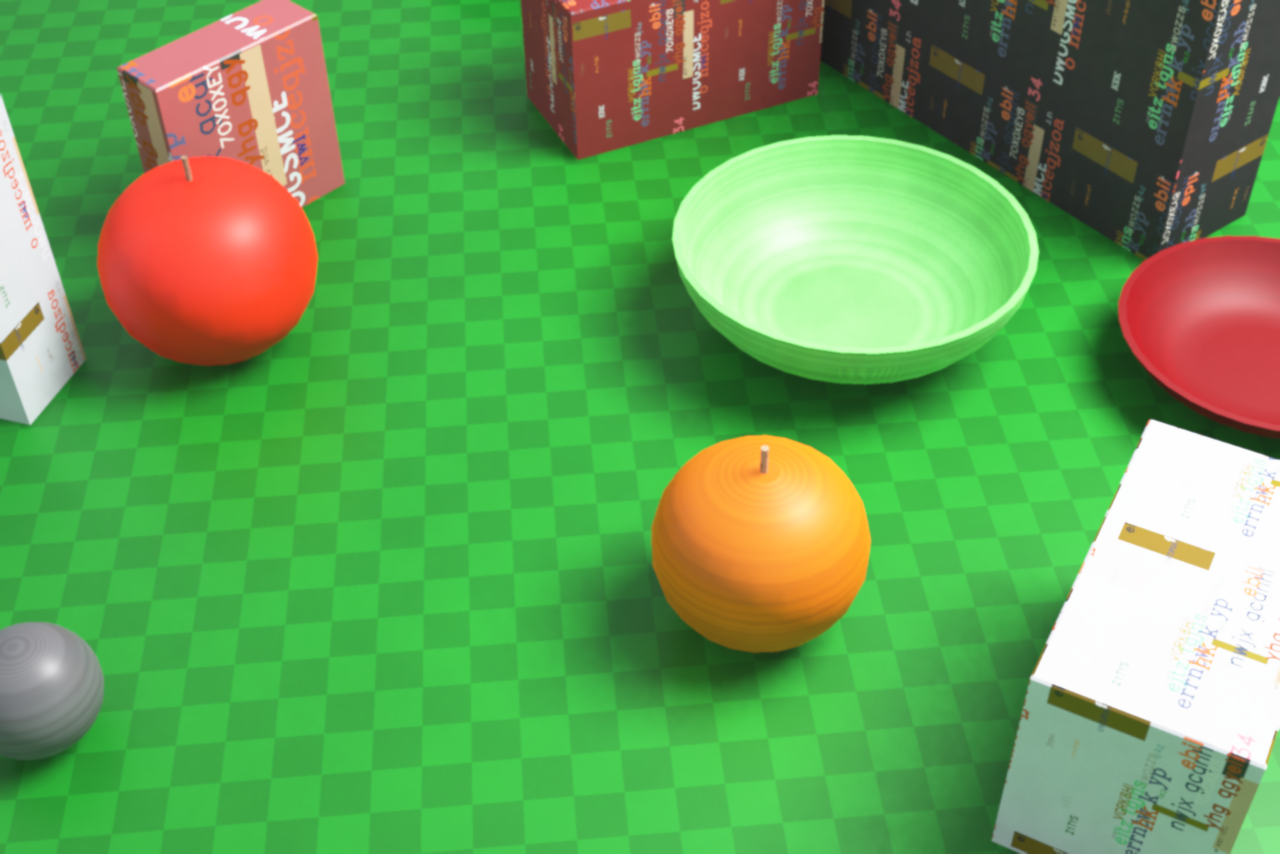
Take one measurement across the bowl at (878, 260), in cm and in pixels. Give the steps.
True span ≈ 14.0 cm
Opposite edges: (675, 253), (1036, 266)
Span in the image = √((1036 - 675)² + (266 - 253)²) = 361 px
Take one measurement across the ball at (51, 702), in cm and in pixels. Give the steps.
True span ≈ 4.0 cm
Opposite edges: (51, 755), (52, 624)
Span in the image = √((52 - 51)² + (755 - 624)²) = 131 px
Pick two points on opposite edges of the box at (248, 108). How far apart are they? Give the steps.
True span ≈ 8.7 cm
Opposite edges: (133, 128), (330, 95)
Span in the image = √((330 - 133)² + (128 - 95)²) = 200 px
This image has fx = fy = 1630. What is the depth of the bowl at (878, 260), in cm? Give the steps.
Depth = focal length × true span / span in the image = 1630 × 14.0 / 361 = 63.2 cm
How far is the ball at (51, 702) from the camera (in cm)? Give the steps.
Depth = focal length × true span / span in the image = 1630 × 4.0 / 131 = 49.8 cm
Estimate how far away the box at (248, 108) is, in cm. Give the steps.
Depth = focal length × true span / span in the image = 1630 × 8.7 / 200 = 70.9 cm
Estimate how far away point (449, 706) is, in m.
0.532
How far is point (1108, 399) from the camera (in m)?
0.636
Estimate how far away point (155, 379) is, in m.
0.652
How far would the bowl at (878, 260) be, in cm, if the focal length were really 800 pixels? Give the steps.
Depth = focal length × true span / span in the image = 800 × 14.0 / 361 = 31.0 cm
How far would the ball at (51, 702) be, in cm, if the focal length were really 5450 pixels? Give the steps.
Depth = focal length × true span / span in the image = 5450 × 4.0 / 131 = 166.4 cm
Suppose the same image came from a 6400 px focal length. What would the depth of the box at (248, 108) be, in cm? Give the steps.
Depth = focal length × true span / span in the image = 6400 × 8.7 / 200 = 278.4 cm
